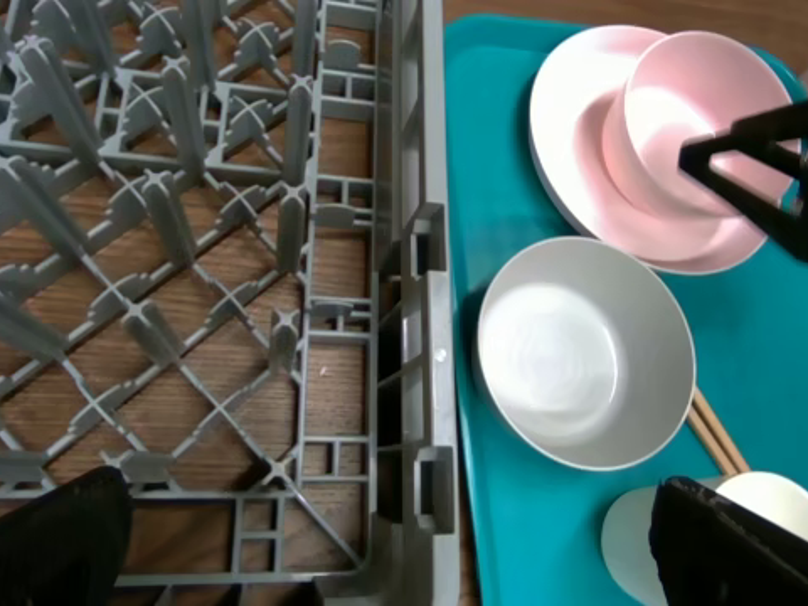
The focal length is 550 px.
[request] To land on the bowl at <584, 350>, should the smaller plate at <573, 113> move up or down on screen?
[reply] Down
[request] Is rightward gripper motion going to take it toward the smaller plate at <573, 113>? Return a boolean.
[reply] True
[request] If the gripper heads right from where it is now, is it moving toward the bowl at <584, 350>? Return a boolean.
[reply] True
